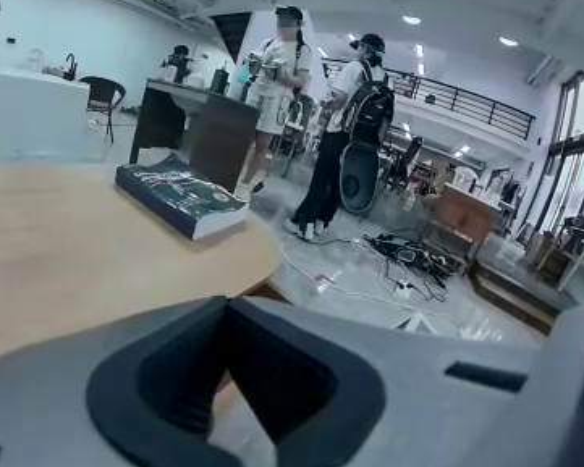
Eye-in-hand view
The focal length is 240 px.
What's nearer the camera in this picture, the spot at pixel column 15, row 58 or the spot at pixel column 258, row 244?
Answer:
The spot at pixel column 258, row 244
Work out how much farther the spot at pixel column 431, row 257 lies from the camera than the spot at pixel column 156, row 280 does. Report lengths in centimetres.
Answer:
185 centimeters
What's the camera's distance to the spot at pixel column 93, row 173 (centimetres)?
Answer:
42 centimeters
